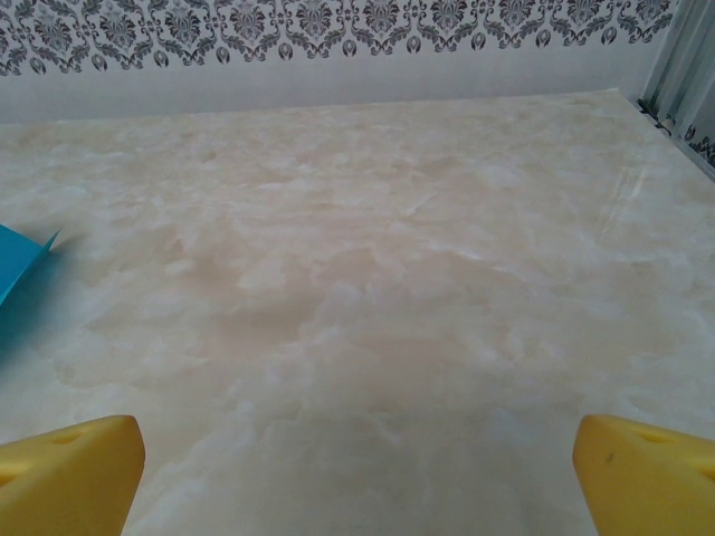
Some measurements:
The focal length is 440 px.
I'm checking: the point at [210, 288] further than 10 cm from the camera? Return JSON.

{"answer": true}

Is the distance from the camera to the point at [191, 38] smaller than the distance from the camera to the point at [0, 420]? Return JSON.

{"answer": false}

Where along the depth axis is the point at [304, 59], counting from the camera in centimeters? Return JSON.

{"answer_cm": 41.4}

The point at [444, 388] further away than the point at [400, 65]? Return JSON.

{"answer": false}

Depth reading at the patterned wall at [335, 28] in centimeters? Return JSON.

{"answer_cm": 39.7}

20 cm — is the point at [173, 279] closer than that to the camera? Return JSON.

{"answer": false}

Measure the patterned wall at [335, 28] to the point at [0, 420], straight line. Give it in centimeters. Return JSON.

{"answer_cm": 37.9}

